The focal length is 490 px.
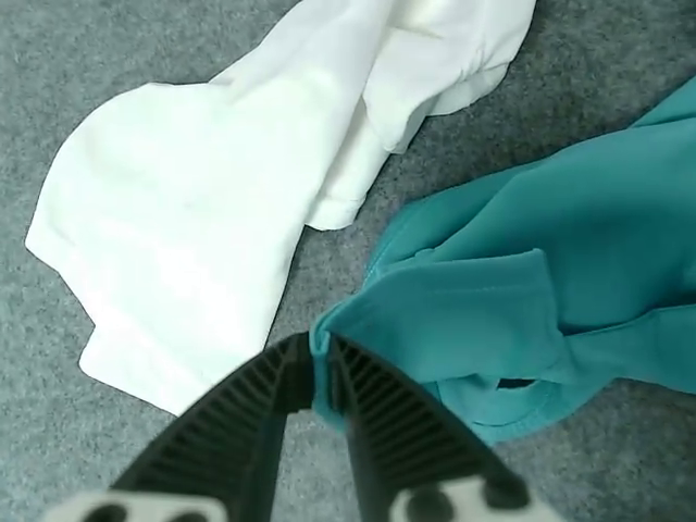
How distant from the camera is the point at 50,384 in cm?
29.3

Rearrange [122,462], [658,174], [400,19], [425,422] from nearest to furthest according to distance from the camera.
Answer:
[425,422]
[658,174]
[400,19]
[122,462]

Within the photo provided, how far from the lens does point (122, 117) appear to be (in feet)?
0.843

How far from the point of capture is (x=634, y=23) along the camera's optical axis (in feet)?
0.738

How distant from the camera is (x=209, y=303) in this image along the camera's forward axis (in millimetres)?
254

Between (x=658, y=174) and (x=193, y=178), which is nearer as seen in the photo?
(x=658, y=174)

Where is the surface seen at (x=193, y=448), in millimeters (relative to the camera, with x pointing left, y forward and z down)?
(27, 88, 33)

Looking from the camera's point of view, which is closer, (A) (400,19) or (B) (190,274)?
(A) (400,19)

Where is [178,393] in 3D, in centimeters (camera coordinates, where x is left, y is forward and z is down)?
(8.9, 26.3, 7.0)

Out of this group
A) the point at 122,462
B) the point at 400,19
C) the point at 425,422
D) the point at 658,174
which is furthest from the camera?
the point at 122,462

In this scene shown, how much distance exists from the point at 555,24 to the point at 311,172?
137mm

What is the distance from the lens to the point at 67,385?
0.949 ft

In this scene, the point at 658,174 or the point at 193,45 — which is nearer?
the point at 658,174

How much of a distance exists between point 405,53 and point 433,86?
1.8 cm

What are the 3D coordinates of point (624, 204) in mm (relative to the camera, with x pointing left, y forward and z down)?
(-104, 183, -21)

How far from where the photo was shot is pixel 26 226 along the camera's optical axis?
30.3 cm

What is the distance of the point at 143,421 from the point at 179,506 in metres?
0.228

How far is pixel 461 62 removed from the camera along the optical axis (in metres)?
0.205

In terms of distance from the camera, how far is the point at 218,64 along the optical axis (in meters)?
0.275

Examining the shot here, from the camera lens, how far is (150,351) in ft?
0.866

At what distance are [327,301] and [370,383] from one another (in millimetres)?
146

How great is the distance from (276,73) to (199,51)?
0.299 ft

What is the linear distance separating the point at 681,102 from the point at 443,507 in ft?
0.693
